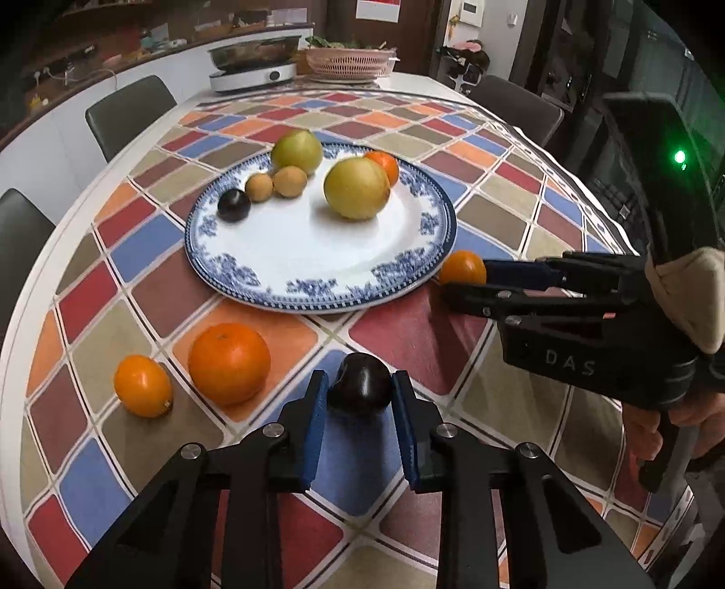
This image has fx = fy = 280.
Q1. Determine whether the blue-patterned plate at x=317, y=254 is located at a distance greater than 40 centimetres from the camera.
A1. nope

Q2. distance camera the dark plum at x=360, y=383
Give it in centimetres. Roughly is fine.
A2. About 11 centimetres.

Q3. In terms of depth, which comes first from the camera: pixel x=382, y=273 or pixel x=162, y=217?
A3. Pixel x=382, y=273 is closest.

Q4. Measure how far pixel x=360, y=295 and the blue-patterned plate at x=317, y=254 are from each other. Give it in centimetres. Roughly is fine.
A4. Straight line: 5 centimetres.

Q5. I want to know how far pixel x=194, y=214 is from the camera. Give it in centimetres. Roughly is fine.
A5. The camera is 19 centimetres from pixel x=194, y=214.

Q6. Which is the far one, pixel x=360, y=295 or pixel x=442, y=93?
A6. That would be pixel x=442, y=93.

Q7. So how far away from us is pixel x=134, y=265 in this picture? Give it in centimetres. Roughly is fine.
A7. About 18 centimetres.

